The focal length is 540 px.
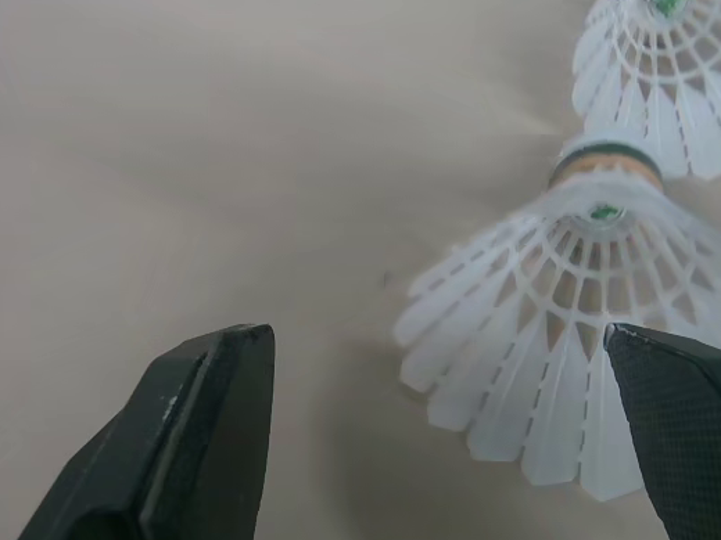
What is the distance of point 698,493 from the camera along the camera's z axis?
0.069 m

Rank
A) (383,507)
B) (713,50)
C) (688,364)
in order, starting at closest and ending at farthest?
(688,364)
(383,507)
(713,50)

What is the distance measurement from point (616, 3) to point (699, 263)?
0.103 m

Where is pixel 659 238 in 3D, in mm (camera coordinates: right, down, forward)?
(74, -8, 131)

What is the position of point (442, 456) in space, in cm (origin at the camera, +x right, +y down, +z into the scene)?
(1.8, 4.0, 11.3)

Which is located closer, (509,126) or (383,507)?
(383,507)

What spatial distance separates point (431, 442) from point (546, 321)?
4.0cm

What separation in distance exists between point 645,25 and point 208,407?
0.180 metres

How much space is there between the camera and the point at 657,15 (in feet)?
0.559

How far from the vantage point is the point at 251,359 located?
8.5cm

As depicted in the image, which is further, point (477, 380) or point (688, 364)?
point (477, 380)

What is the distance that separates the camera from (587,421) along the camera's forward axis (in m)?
0.110

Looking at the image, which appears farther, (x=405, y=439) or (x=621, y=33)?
(x=621, y=33)

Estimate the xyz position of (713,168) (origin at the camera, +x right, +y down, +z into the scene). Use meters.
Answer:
(0.104, -0.030, 0.154)

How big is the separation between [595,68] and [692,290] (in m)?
0.088

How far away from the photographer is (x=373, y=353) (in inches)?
5.02

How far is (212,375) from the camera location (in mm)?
71

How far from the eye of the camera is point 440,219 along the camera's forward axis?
0.154 m

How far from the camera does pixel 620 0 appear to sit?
18.0 centimetres

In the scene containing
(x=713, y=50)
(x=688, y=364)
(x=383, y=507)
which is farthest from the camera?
(x=713, y=50)

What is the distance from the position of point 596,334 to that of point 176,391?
95 mm

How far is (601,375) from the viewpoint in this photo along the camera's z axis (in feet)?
0.375

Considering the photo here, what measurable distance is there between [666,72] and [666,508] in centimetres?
14.1
